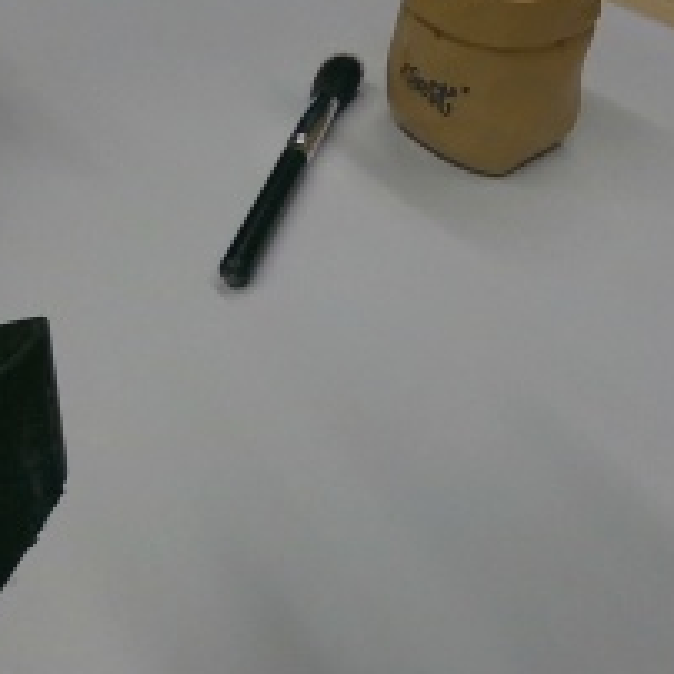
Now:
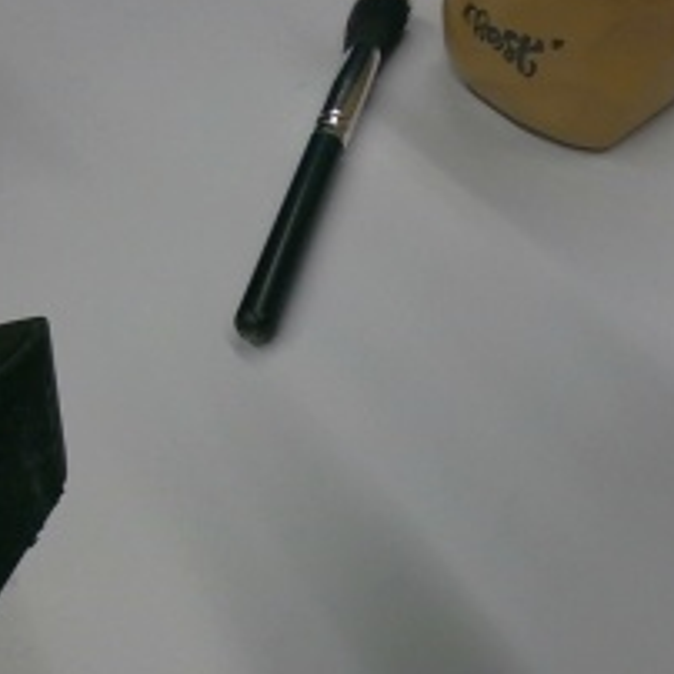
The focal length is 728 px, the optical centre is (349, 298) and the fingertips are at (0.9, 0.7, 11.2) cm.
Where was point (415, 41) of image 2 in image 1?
[365, 98]
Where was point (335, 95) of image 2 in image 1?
[302, 124]
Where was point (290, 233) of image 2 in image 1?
[264, 212]
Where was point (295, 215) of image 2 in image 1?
[269, 201]
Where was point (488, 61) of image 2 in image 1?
[418, 106]
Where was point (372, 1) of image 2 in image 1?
[334, 63]
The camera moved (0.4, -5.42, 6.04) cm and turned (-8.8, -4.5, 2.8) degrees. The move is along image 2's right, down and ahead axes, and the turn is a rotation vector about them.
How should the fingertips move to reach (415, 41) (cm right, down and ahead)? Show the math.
Match in image 1: (365, 98)
Lens distortion: small
With the camera's turn undone = (365, 98) rotated by (8.8, 4.5, -2.8) degrees = (412, -32)
Disparity in y = -32 - 41 = -73 px
Pixels from centre = -32 - 298 = -330 px
Depth = (focal length * move down - pixels from centre * move ahead) / disparity = (728 * (-5.42) - (-330) * 6.04) / (-73) = (-3945.76 - (-1993.2)) / (-73) = -1952.56 / (-73) = 26.7 cm
Right of the camera = (x - centre x) * depth / focal length = (415 - 349) * 26.7 / 728 = 2.4 cm
Down from the camera = (y - centre y) * depth / focal length = (41 - 298) * 26.7 / 728 = -9.4 cm
Offset = (right, down, depth) - fingertips = (2.4, -9.4, 26.7) - (0.9, 0.7, 11.2) = (1.5, -10.1, 15.5) cm
If I closed now, would that point be between the fingertips? no
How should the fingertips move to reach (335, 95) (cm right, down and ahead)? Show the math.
Match in image 1: (302, 124)
Lens distortion: small
With the camera's turn undone = (302, 124) rotated by (8.8, 4.5, -2.8) degrees = (347, 2)
Disparity in y = 2 - 95 = -93 px
Pixels from centre = 2 - 298 = -296 px
Depth = (focal length * move down - pixels from centre * move ahead) / disparity = (728 * (-5.42) - (-296) * 6.04) / (-93) = (-3945.76 - (-1787.84)) / (-93) = -2157.92 / (-93) = 23.2 cm
Right of the camera = (x - centre x) * depth / focal length = (335 - 349) * 23.2 / 728 = -0.4 cm
Down from the camera = (y - centre y) * depth / focal length = (95 - 298) * 23.2 / 728 = -6.5 cm
Offset = (right, down, depth) - fingertips = (-0.4, -6.5, 23.2) - (0.9, 0.7, 11.2) = (-1.3, -7.2, 12.0) cm
If I closed now, would that point be between the fingertips? no
